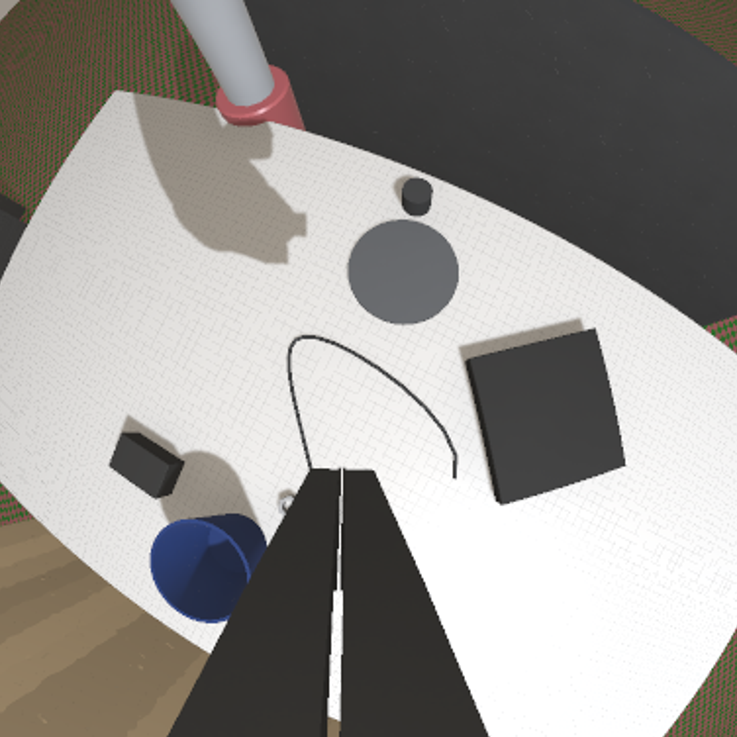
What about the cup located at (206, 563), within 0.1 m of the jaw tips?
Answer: Nope.
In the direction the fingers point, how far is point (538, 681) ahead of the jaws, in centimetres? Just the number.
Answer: 14.1
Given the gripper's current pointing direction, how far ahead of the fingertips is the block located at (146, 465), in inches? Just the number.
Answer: 8.9
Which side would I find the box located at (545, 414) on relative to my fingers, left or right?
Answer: right
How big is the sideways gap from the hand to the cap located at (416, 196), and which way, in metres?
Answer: 0.063 right
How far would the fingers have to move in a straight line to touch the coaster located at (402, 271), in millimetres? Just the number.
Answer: 305
